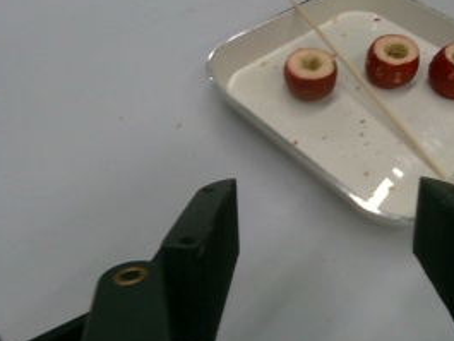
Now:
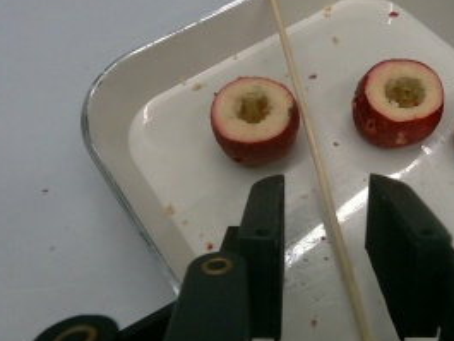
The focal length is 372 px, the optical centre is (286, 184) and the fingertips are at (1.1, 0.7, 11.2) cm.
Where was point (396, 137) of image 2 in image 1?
[394, 77]
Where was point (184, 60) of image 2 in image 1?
[254, 47]
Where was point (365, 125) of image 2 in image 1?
[376, 72]
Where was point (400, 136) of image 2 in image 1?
[397, 76]
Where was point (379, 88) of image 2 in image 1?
[381, 49]
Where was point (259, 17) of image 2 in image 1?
[293, 25]
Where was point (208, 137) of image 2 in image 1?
[277, 88]
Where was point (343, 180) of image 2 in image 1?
[366, 106]
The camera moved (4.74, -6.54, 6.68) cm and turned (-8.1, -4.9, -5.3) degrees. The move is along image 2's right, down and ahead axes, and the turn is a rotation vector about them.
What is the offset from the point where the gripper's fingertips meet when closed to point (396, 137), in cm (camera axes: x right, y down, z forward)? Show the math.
Same point in image 1: (394, 77)
Lens distortion: small
Without the rotation = (394, 77) rotated by (8.1, 4.9, 5.3) degrees = (449, 26)
Shift in y = 26 - 137 = -111 px
Pixels from centre = 26 - 184 = -158 px
Depth = (focal length · move down - pixels from centre · move ahead) / shift = (372 · (-6.54) - (-158) · 6.68) / (-111) = (-2432.88 - (-1055.44)) / (-111) = -1377.44 / (-111) = 12.4 cm
Right of the camera = (x - centre x) · depth / focal length = (396 - 286) · 12.4 / 372 = 3.7 cm
Down from the camera = (y - centre y) · depth / focal length = (137 - 184) · 12.4 / 372 = -1.6 cm
From the fingertips = (right, down, depth) - fingertips = (3.7, -1.6, 12.4) - (1.1, 0.7, 11.2) = (2.6, -2.3, 1.2) cm
Between the fingers? no
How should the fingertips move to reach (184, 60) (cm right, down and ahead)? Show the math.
Same point in image 1: (254, 47)
Lens distortion: small
Without the rotation = (254, 47) rotated by (8.1, 4.9, 5.3) degrees = (301, -17)
Shift in x = 301 - 184 = 117 px
Pixels from centre = 301 - 286 = 15 px
Depth = (focal length · move right - pixels from centre · move ahead) / shift = (372 · 4.74 - 15 · 6.68) / 117 = (1763.28 - 100.2) / 117 = 1663.08 / 117 = 14.2 cm
Right of the camera = (x - centre x) · depth / focal length = (184 - 286) · 14.2 / 372 = -3.9 cm
Down from the camera = (y - centre y) · depth / focal length = (60 - 184) · 14.2 / 372 = -4.7 cm
From the fingertips = (right, down, depth) - fingertips = (-3.9, -4.7, 14.2) - (1.1, 0.7, 11.2) = (-5.0, -5.4, 3.0) cm
Between the fingers? no
